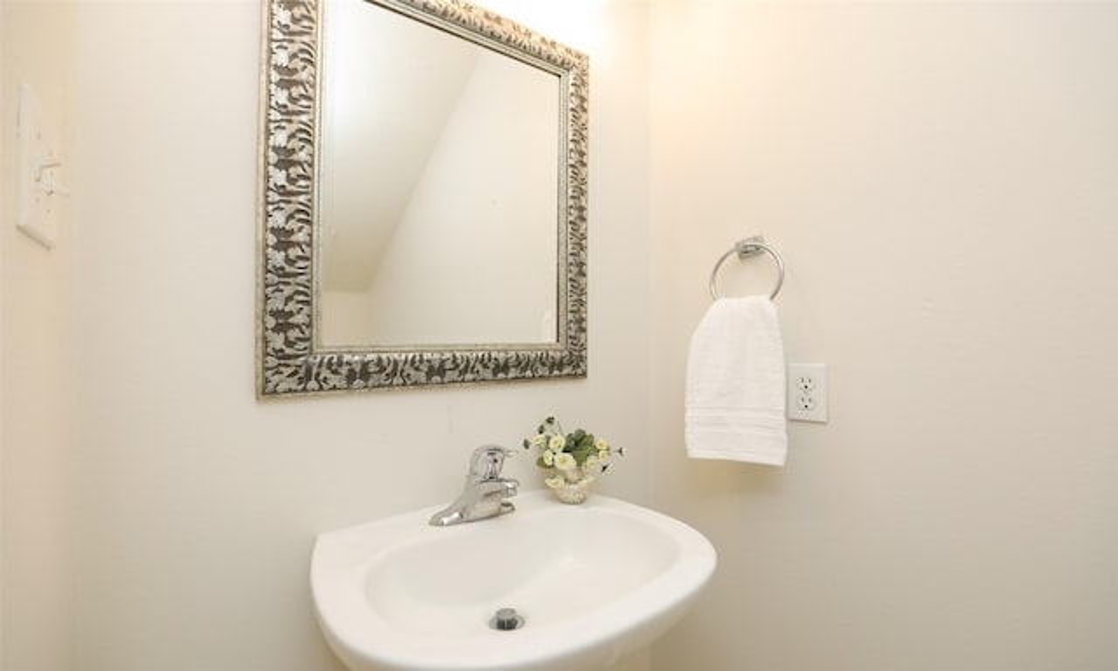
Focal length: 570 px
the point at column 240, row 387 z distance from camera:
72.4 cm
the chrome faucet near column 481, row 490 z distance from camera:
82.0 cm
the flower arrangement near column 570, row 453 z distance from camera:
91.4 cm
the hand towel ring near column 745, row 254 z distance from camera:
97.4 cm
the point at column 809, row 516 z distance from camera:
89.7 cm
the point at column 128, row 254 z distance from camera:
67.5 cm
